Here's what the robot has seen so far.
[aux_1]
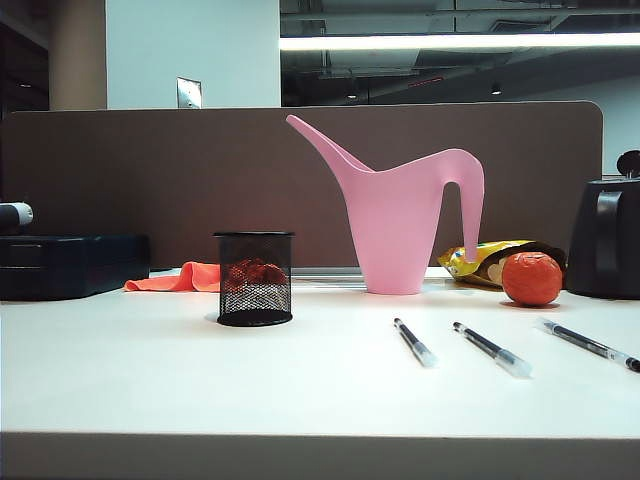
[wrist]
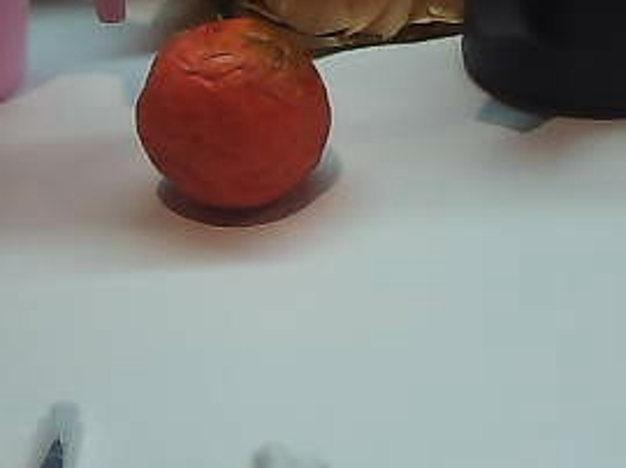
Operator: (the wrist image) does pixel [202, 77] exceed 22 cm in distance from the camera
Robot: Yes
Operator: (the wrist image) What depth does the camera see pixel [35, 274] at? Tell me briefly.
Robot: In camera coordinates, pixel [35, 274] has a depth of 39.2 cm.
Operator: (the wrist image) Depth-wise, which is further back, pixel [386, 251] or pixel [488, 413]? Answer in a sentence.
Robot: Of pixel [386, 251] and pixel [488, 413], the more distant from the viewpoint is pixel [386, 251].
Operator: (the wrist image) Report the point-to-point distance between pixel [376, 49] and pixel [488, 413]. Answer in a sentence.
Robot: Taking depth into account, pixel [376, 49] and pixel [488, 413] are 25.7 cm apart.
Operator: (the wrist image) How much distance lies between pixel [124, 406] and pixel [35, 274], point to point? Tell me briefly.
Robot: The distance separating pixel [124, 406] and pixel [35, 274] is roughly 8.5 cm.
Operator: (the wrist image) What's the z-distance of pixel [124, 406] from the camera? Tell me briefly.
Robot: The camera depth at pixel [124, 406] is 33.0 cm.
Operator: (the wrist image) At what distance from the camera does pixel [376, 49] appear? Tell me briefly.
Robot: The camera's distance to pixel [376, 49] comes out to 52.4 cm.
